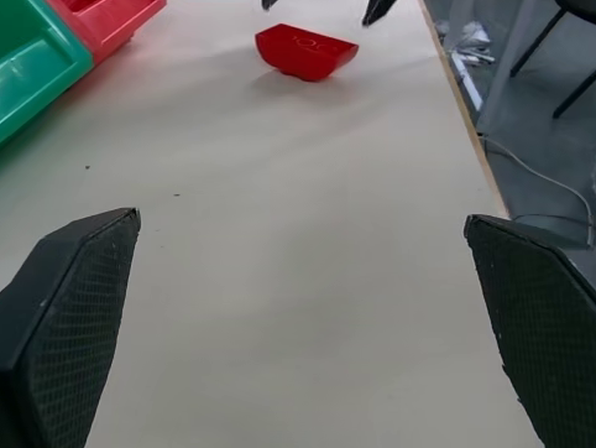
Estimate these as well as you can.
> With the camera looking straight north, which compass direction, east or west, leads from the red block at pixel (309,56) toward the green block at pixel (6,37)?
west
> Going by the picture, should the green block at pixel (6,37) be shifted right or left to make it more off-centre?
left
